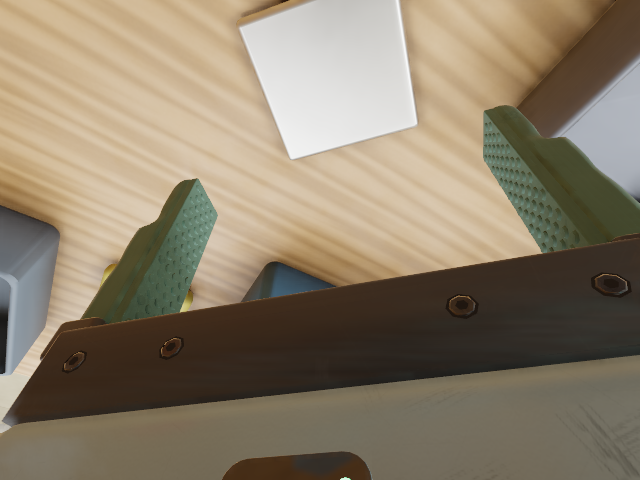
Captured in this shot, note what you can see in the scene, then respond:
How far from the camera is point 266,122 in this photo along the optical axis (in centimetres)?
25.1

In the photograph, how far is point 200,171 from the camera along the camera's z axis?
276 millimetres

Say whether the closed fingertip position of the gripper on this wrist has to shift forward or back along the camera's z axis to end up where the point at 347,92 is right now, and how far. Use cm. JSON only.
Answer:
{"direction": "forward", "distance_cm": 7.9}

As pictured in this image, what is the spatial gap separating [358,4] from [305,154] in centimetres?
9.2

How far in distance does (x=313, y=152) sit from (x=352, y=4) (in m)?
0.088

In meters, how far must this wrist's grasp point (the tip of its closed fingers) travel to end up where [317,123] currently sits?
0.103

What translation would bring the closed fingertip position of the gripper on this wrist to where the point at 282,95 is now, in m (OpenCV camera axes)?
(-0.029, -0.060, 0.081)

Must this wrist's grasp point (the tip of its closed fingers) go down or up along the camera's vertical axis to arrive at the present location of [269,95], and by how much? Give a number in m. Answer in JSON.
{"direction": "up", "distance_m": 0.060}

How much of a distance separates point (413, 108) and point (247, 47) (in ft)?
0.344

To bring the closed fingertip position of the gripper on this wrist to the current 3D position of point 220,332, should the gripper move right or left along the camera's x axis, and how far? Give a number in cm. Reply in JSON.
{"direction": "left", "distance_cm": 2.4}

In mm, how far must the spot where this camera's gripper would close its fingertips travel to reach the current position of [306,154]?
111

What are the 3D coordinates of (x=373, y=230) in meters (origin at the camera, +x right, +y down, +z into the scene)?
(0.043, -0.008, 0.307)

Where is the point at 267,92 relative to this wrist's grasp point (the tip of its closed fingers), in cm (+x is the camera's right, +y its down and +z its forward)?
(-3.8, -6.1, 8.0)

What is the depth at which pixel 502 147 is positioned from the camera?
11.8 cm

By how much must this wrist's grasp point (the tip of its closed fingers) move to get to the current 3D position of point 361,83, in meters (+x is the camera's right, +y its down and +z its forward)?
(0.018, -0.065, 0.075)

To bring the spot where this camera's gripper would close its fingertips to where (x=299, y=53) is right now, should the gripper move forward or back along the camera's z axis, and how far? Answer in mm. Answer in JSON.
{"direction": "forward", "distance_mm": 66}

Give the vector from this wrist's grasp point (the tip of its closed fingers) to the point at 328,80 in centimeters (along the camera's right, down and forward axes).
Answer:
(-0.1, -6.6, 7.5)

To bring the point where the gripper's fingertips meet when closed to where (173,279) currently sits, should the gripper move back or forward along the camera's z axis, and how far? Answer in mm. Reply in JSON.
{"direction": "back", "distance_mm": 26}

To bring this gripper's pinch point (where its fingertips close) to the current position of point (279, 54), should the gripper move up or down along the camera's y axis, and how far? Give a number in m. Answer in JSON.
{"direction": "up", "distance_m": 0.078}

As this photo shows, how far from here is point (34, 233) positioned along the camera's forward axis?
0.296 m
